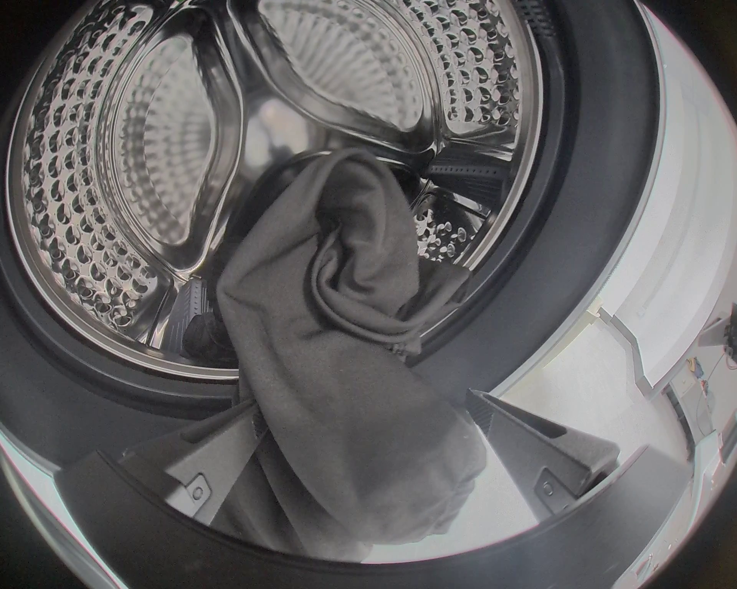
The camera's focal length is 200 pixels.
Which has the lower depth value, the point at column 459, row 347 or the point at column 478, row 174?
The point at column 459, row 347.
Would you say the point at column 419, row 166 or the point at column 212, row 209 is farther from the camera?
The point at column 419, row 166.
Depth to the point at column 451, row 226, please. [m]
0.276m.
Tell me the distance from the viewpoint to the point at column 423, row 182. [m]
0.315m.
What distance is there between the point at column 459, row 347 and the point at column 246, row 135 in m?
0.297m.
please estimate depth for the point at column 246, row 135
[m]
0.162m.
